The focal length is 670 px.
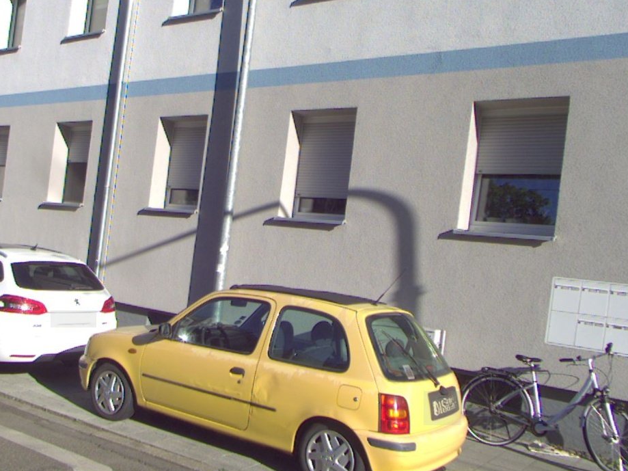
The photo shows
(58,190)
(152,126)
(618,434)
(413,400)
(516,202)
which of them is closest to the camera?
(413,400)

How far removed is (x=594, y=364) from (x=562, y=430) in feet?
2.53

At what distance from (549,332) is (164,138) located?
21.3 ft

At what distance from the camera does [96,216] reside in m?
11.4

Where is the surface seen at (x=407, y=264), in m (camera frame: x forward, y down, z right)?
(8.49, 0.35, 1.11)

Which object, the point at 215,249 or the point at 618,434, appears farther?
the point at 215,249

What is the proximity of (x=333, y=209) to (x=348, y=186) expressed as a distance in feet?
1.56

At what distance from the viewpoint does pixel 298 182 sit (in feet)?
32.2

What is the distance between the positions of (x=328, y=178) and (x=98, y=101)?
477 cm

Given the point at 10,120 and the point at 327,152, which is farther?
the point at 10,120

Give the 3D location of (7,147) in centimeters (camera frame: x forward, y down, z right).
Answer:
(1352, -179, -643)

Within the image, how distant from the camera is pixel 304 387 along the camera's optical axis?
5096 millimetres

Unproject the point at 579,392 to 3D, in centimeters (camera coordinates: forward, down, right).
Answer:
(741, 157, 270)

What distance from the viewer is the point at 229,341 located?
637cm

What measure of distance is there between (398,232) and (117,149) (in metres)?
5.31

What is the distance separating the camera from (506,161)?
27.8 ft

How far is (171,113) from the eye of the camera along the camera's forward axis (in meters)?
10.8

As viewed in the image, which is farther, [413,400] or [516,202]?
[516,202]

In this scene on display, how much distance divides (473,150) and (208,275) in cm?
408

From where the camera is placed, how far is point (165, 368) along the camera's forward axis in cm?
577

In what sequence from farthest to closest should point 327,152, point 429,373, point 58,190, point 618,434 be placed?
point 58,190 > point 327,152 > point 618,434 > point 429,373

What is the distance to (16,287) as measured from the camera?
22.9 feet

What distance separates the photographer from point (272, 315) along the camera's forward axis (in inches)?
216
